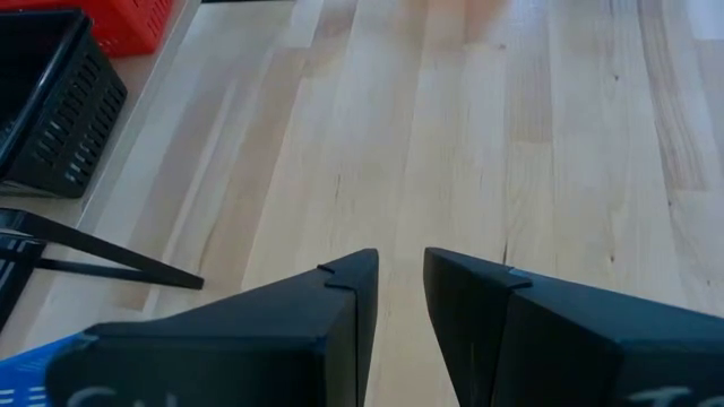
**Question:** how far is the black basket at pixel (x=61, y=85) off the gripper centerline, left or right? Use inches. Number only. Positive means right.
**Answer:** -7.1

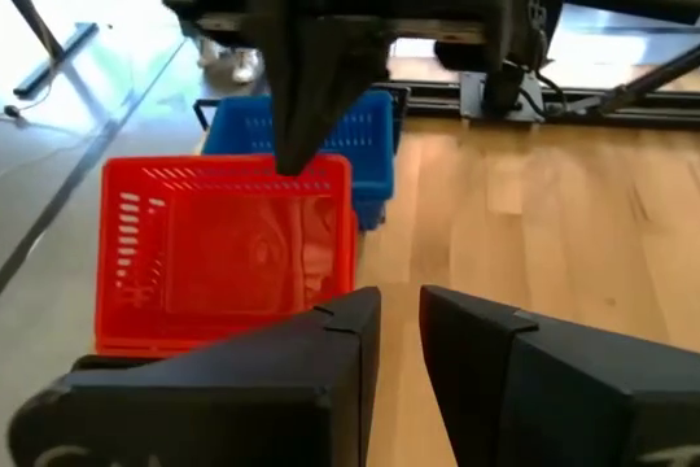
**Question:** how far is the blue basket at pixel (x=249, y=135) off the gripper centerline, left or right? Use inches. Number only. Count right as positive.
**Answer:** -5.5

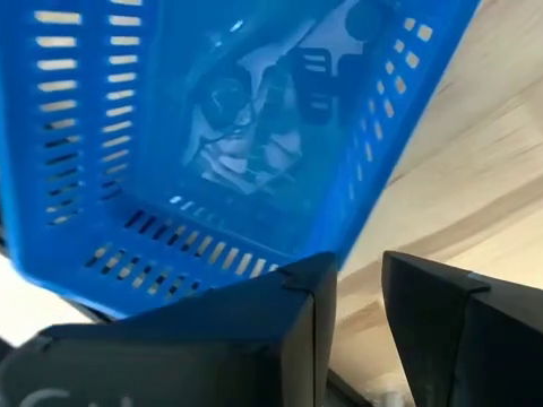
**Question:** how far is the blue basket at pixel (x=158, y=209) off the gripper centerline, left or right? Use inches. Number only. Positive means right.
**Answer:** -3.6

